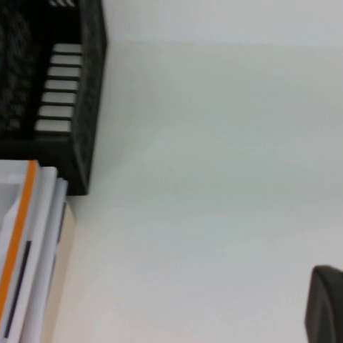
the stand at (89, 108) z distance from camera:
49.2 centimeters
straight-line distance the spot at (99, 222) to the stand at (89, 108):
13.0 centimeters
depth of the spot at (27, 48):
54.4 centimeters
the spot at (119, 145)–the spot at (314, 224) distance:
24.2 centimeters
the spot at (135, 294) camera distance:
42.2 centimeters
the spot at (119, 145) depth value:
52.6 centimeters
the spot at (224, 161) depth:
51.6 centimeters
